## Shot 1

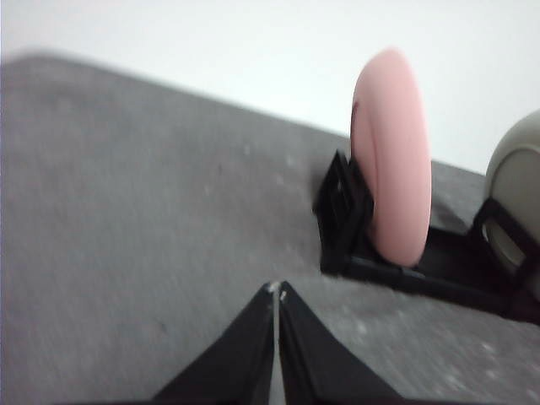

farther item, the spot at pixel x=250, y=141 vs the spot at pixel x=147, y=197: the spot at pixel x=250, y=141
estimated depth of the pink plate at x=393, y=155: 276 mm
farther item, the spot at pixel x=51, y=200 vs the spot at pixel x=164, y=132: the spot at pixel x=164, y=132
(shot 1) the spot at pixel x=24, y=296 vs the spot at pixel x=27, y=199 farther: the spot at pixel x=27, y=199
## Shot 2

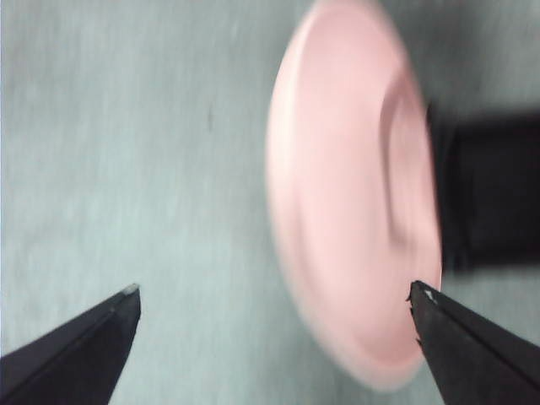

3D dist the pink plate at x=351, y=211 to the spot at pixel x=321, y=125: 55 mm
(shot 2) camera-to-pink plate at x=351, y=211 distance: 231 mm
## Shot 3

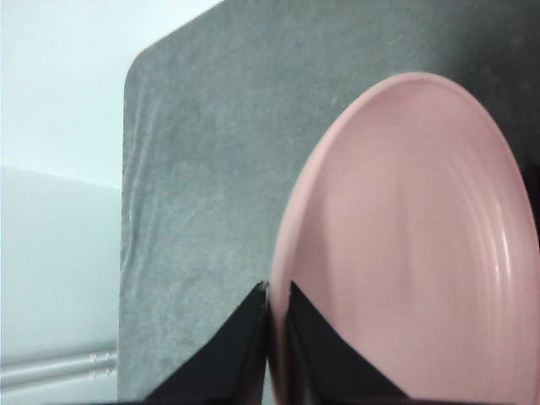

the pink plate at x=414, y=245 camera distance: 192 mm
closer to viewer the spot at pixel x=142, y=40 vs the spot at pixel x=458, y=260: the spot at pixel x=458, y=260
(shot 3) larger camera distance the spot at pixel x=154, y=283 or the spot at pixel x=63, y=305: the spot at pixel x=63, y=305
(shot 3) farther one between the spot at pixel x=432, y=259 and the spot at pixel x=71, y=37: the spot at pixel x=71, y=37
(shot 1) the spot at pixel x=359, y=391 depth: 68 mm
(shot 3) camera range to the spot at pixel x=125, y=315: 576 mm
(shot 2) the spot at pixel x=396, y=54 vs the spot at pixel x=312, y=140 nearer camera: the spot at pixel x=312, y=140
